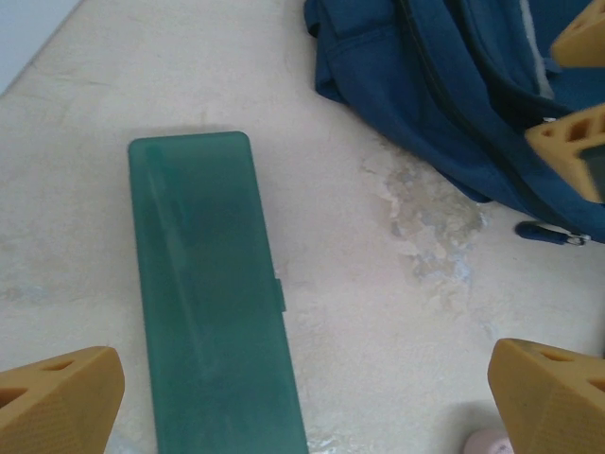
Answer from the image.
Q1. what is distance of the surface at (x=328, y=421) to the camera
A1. 20.6 cm or so.

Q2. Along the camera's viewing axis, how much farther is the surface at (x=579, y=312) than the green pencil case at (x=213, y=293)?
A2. by 7.1 cm

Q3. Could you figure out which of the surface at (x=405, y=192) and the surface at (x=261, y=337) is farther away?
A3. The farther one is the surface at (x=405, y=192).

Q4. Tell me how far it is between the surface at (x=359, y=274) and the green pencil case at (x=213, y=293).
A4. Best guess: 9.4 cm.

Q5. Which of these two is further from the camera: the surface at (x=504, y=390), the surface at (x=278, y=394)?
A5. The surface at (x=278, y=394) is deeper.

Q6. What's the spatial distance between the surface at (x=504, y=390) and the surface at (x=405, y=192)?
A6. Around 18.3 cm.

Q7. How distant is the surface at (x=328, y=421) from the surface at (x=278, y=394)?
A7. approx 4.3 cm

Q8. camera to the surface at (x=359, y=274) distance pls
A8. Estimated at 23.4 cm.

